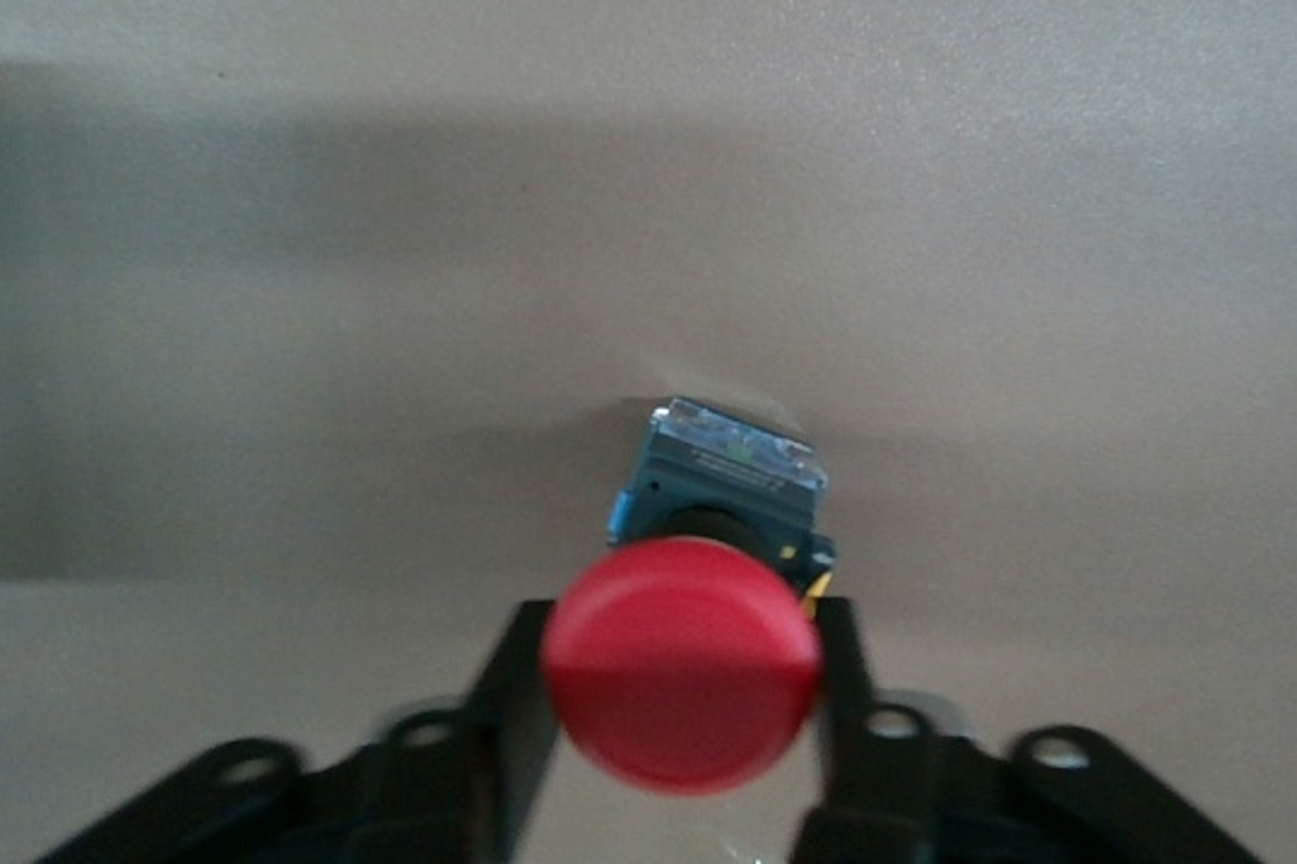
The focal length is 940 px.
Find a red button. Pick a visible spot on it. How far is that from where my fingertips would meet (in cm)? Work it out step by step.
Where the fingertips would meet: at (685, 651), depth ≈ 16.4 cm
Red button: at (679, 648), depth ≈ 13.1 cm
Forward = object depth - fingertip depth = 13.1 - 16.4 = -3.3 cm
Right of the fingertips ≈ 0.1 cm
Down from the fingertips ≈ -1.3 cm
Straight-line distance = √(forward² + right² + down²) = √((-3.3)² + 0.1² + (-1.3)²) = 3.5 cm
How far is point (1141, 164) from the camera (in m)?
0.194
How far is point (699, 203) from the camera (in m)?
0.192
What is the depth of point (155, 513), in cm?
20.2
